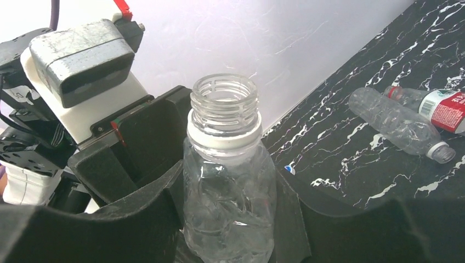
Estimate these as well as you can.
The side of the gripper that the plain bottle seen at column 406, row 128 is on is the right.
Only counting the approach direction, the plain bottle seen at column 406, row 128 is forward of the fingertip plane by 7 inches.
